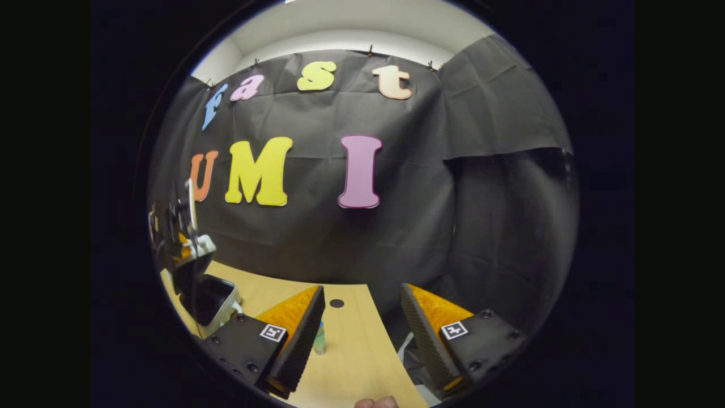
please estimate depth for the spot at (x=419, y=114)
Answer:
66.6 cm.
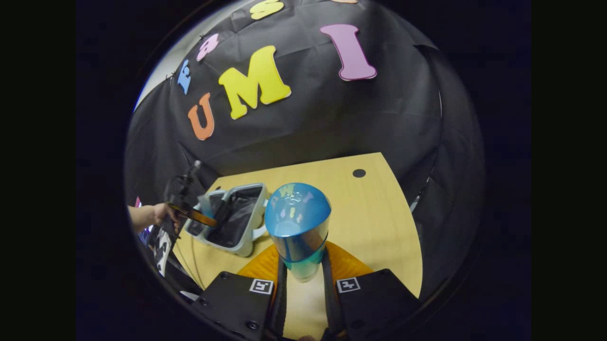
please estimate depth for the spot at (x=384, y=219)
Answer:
41.1 cm.
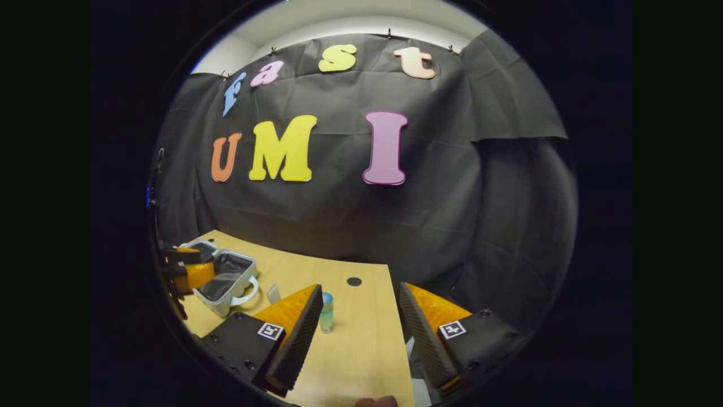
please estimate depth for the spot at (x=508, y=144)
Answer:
48.2 cm.
